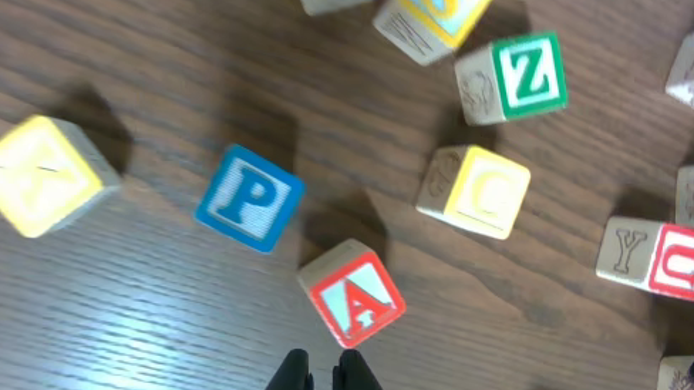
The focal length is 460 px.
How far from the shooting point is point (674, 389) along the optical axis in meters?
0.239

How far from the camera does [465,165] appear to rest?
18.2 centimetres

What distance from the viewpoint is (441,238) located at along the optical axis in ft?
0.703

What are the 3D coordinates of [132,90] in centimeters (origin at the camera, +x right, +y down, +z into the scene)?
(-8.5, -4.1, 17.9)

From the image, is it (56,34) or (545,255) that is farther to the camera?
(545,255)

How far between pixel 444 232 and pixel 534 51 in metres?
0.083

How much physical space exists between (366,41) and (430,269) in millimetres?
105

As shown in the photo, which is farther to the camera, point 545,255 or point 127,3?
point 545,255

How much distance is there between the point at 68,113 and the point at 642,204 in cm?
26.7

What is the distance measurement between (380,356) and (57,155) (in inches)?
6.09

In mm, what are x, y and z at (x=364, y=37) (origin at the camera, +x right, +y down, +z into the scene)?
(7, -67, 200)

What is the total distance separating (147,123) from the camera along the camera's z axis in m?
0.181

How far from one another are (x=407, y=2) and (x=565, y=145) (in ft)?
0.357

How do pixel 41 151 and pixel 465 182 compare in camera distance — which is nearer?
pixel 41 151

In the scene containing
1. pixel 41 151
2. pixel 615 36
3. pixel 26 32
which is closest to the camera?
pixel 41 151

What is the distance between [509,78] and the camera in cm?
18.5

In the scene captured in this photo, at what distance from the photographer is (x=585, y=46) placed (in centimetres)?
22.7

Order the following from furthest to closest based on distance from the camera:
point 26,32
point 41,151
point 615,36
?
1. point 615,36
2. point 26,32
3. point 41,151

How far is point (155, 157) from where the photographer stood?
0.182 metres

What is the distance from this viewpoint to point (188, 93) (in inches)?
7.24

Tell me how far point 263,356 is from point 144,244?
0.230ft

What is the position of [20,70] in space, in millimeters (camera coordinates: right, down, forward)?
(-124, -47, 169)

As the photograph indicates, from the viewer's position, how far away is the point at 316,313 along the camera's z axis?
0.202 metres
